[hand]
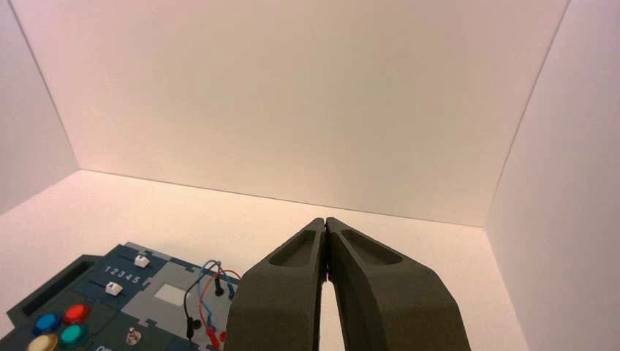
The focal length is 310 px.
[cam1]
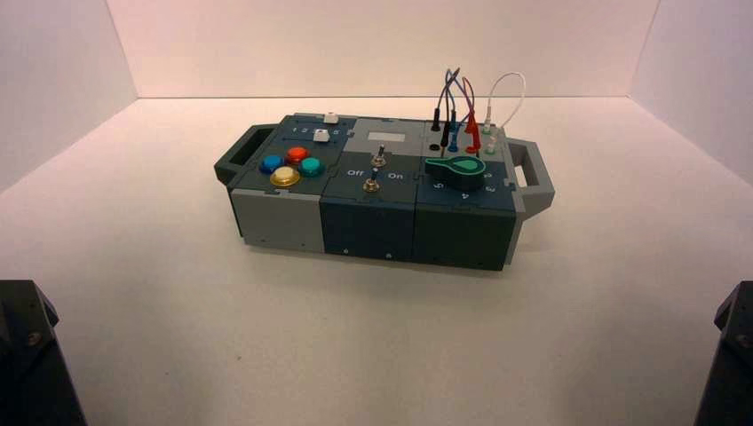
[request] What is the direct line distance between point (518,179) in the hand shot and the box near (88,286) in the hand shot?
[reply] 0.71 m
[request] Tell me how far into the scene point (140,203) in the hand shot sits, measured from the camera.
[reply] 0.73 m
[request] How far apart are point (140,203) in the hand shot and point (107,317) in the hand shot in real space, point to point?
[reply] 0.35 m
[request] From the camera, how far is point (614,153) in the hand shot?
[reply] 0.33 m
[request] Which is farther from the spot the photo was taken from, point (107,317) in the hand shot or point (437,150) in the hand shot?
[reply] point (437,150) in the hand shot
